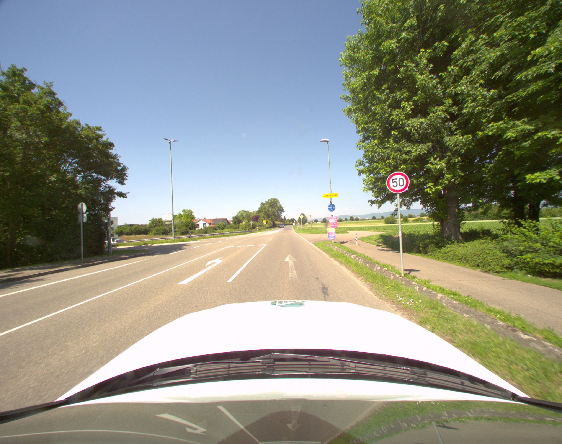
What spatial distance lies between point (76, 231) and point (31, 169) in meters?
4.16

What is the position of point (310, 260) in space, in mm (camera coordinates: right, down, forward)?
(1033, 1555, 8437)

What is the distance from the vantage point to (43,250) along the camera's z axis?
1265cm

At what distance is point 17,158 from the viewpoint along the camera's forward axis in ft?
33.5

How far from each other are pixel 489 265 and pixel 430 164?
447 centimetres

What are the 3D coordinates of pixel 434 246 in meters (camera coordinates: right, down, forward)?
(7.60, 1.29, 10.72)

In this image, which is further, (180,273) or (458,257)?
(458,257)

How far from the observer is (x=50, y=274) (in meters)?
9.27

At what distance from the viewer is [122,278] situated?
23.3ft

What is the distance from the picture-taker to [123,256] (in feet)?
44.3

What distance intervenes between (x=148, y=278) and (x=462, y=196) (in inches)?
551

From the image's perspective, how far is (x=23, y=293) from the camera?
596 cm

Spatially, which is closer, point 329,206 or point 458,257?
point 458,257

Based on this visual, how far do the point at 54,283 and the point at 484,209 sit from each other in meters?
21.0

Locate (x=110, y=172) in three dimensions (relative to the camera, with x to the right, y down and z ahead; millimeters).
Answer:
(-13271, -3638, 15988)

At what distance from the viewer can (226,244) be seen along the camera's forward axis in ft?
61.4

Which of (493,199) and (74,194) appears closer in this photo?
(493,199)

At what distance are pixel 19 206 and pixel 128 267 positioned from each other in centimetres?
714

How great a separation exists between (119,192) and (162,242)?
8473mm

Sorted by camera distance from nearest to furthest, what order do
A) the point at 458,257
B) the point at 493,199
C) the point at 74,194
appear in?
the point at 458,257
the point at 493,199
the point at 74,194

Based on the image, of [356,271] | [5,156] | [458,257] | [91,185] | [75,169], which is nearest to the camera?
[356,271]

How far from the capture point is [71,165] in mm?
15493

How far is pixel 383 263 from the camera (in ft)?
26.9
